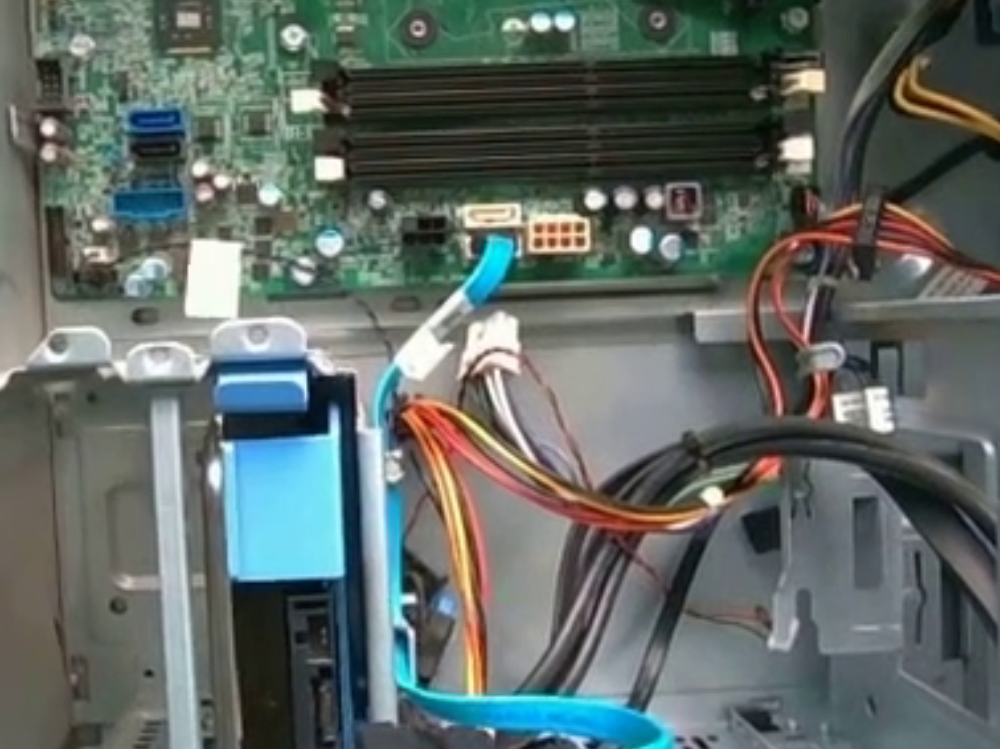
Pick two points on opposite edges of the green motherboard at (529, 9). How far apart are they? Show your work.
Real span ≈ 24.9 cm
Edges: (33, 18), (811, 5)
Apparent span = √((811 - 33)² + (18 - 5)²) = 778 px
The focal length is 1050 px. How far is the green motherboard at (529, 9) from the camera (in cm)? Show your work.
Depth = focal length × real span / apparent span = 1050 × 24.9 / 778 = 33.6 cm
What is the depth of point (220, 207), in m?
0.334
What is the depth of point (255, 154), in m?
0.334
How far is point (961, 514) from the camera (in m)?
0.245
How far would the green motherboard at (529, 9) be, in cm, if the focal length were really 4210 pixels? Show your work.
Depth = focal length × real span / apparent span = 4210 × 24.9 / 778 = 134.7 cm
